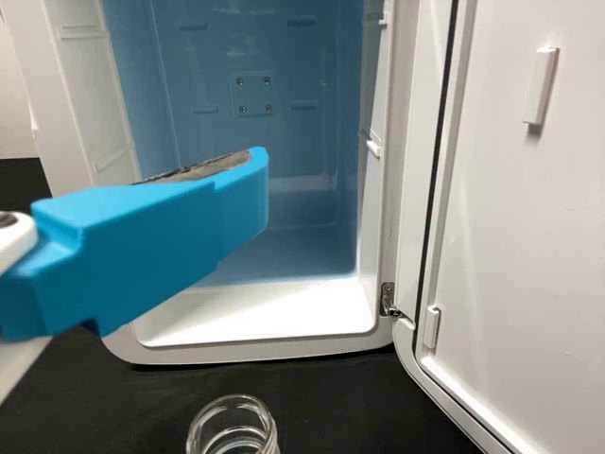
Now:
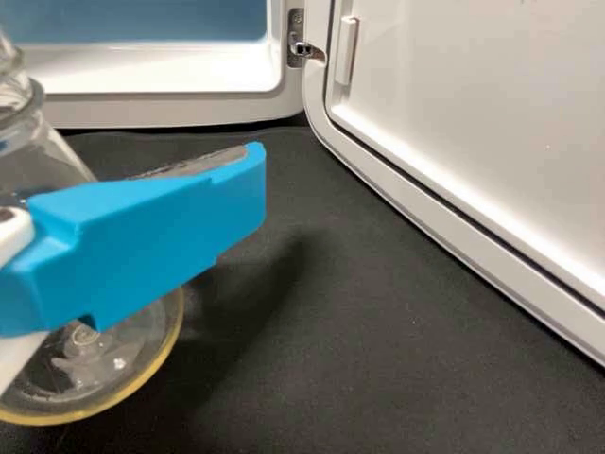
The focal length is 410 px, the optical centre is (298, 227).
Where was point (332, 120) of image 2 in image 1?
[422, 368]
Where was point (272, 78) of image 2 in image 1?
[368, 319]
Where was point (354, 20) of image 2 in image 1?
[437, 310]
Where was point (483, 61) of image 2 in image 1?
[544, 380]
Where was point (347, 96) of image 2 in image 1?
[433, 353]
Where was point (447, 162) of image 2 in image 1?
[525, 435]
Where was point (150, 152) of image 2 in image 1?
[276, 385]
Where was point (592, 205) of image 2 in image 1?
out of view
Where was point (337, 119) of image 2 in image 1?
[427, 370]
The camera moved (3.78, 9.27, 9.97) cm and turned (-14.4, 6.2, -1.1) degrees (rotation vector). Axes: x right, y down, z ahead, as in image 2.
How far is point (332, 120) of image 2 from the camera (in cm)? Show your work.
Match in image 1: (422, 368)
Lens distortion: small
Without the rotation = (422, 368) rotated by (14.4, -6.2, 1.1) degrees = (368, 259)
Shift in y = 259 - 120 = 139 px
Pixels from centre = 259 - 227 = 32 px
Depth = (focal length * move down - pixels from centre * move ahead) / shift = (410 * 9.27 - 32 * 9.97) / 139 = (3800.7 - 319.04) / 139 = 3481.66 / 139 = 25.0 cm
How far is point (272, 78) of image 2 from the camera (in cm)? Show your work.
Match in image 1: (368, 319)
Lens distortion: small
Without the rotation = (368, 319) rotated by (14.4, -6.2, 1.1) degrees = (321, 215)
Shift in y = 215 - 78 = 137 px
Pixels from centre = 215 - 227 = -12 px
Depth = (focal length * move down - pixels from centre * move ahead) / shift = (410 * 9.27 - (-12) * 9.97) / 137 = (3800.7 - (-119.64)) / 137 = 3920.34 / 137 = 28.6 cm
